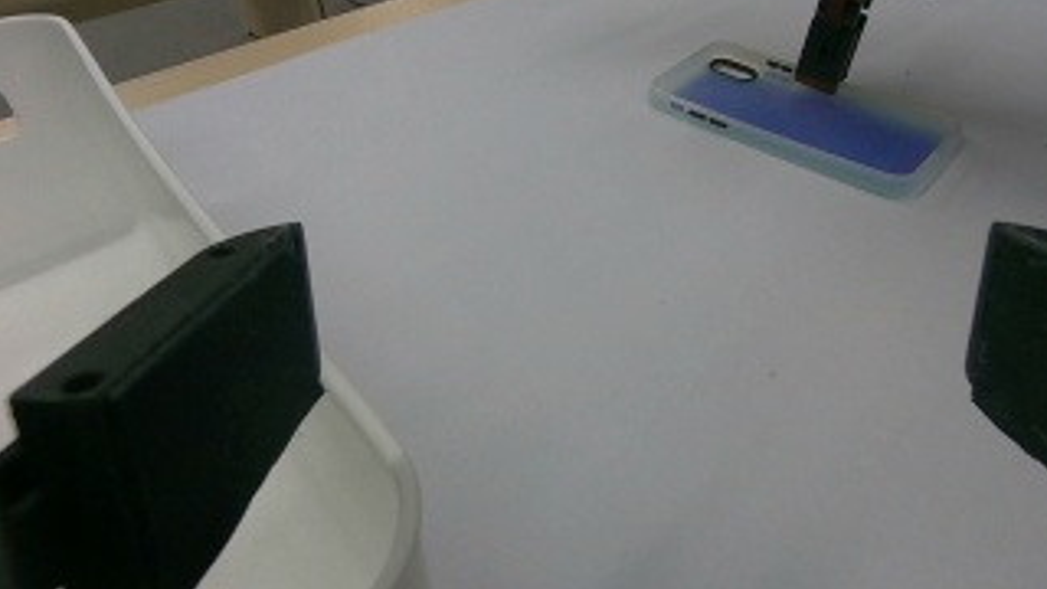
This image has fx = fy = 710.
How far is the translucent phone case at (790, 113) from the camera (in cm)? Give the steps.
Physical size ≈ 15.6 cm
Opposite edges: (668, 71), (940, 166)
Size in the image = √((940 − 668)² + (166 − 71)²) = 288 px
Depth = focal length × physical size ÷ size in the image = 710 × 15.6 ÷ 288 = 38.5 cm
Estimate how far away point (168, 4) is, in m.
1.720
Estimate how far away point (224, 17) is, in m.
1.846
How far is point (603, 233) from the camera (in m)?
0.301
